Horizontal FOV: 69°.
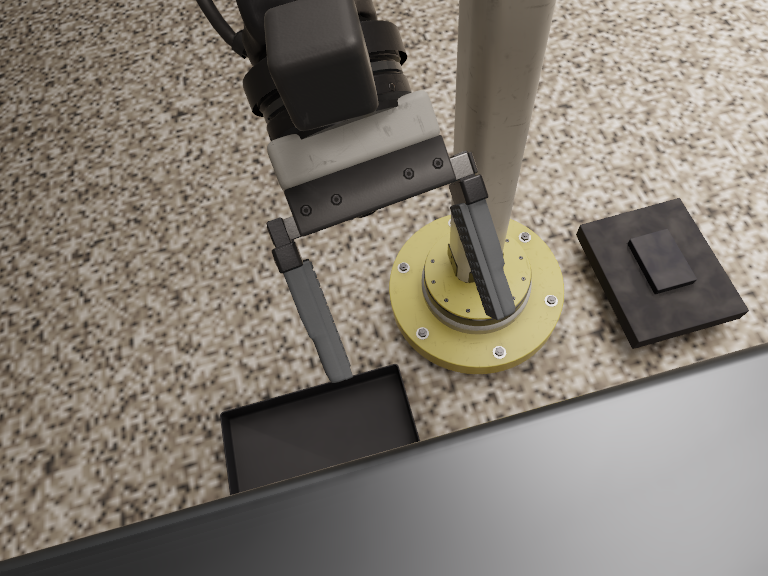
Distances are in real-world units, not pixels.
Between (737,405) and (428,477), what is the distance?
0.137m

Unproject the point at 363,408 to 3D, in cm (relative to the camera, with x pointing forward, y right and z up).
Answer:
(111.3, -4.1, -23.9)

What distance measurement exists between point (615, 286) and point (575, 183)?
0.321 m

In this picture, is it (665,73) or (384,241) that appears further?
(665,73)

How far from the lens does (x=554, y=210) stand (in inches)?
50.33

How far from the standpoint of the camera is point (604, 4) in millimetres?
1553

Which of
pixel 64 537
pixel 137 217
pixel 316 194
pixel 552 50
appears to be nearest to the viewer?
pixel 316 194

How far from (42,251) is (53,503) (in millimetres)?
599

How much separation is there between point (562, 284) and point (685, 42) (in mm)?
828

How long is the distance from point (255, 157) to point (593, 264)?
852 mm

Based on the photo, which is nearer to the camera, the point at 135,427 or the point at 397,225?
the point at 135,427

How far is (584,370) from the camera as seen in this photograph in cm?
111.2

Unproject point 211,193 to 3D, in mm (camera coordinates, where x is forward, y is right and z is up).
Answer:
(1384, -426, 233)

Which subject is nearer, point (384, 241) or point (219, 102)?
point (384, 241)

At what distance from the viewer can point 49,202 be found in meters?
1.415

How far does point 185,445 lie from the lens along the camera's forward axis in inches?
43.90

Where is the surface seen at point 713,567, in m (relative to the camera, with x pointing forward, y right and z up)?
(0.216, 0.127, -0.108)

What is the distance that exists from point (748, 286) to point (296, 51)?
1.287 meters

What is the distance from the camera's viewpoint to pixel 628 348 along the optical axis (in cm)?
112.4

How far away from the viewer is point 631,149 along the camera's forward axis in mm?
1334

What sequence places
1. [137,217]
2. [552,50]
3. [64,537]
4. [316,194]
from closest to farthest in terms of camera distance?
[316,194] → [64,537] → [137,217] → [552,50]

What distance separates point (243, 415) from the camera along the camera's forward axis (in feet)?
3.695

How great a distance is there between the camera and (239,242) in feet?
4.310
